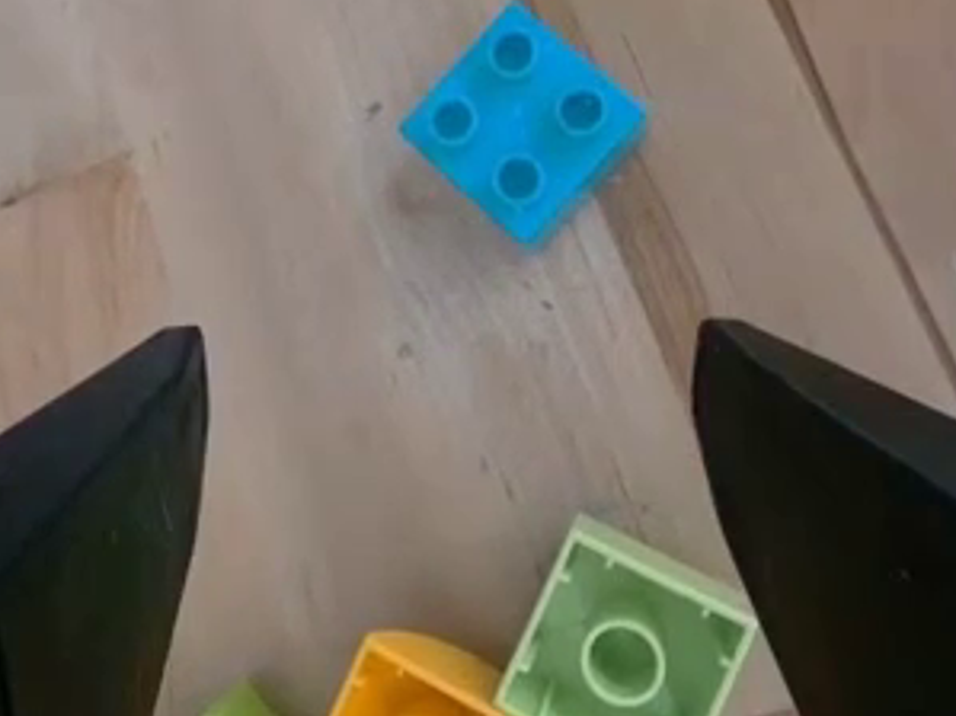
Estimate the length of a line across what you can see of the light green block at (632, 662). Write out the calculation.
Actual size ≈ 3.2 cm
Endpoints: (532, 612), (721, 706)
Size in pixels = √((721 - 532)² + (706 - 612)²) = 211 px
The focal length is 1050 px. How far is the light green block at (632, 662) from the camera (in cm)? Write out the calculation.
Distance = focal length · actual size / size in pixels = 1050 · 3.2 / 211 = 15.9 cm
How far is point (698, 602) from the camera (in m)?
0.166
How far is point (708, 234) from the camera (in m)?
0.193
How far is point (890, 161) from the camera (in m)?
0.187
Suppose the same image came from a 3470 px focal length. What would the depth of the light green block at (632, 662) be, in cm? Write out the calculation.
Distance = focal length · actual size / size in pixels = 3470 · 3.2 / 211 = 52.6 cm
